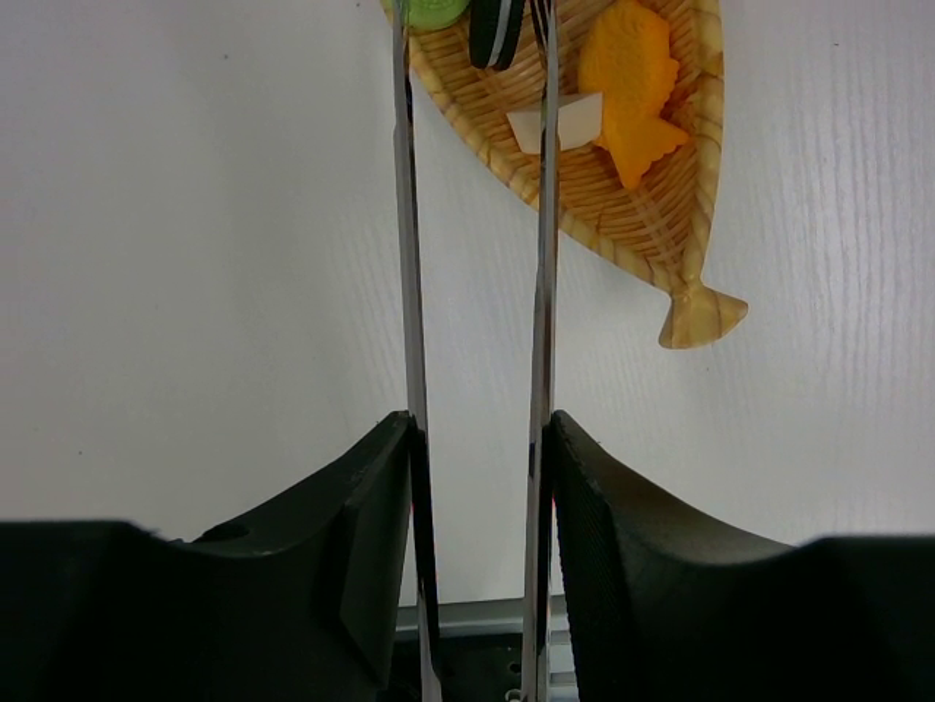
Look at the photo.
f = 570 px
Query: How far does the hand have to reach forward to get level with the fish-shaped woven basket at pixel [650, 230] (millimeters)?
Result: ~92 mm.
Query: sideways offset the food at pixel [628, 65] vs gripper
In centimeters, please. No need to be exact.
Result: Right by 5 cm.
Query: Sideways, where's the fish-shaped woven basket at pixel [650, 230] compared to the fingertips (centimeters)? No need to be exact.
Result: Right by 6 cm.
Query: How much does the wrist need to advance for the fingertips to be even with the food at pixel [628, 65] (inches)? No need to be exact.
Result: ~5 in.
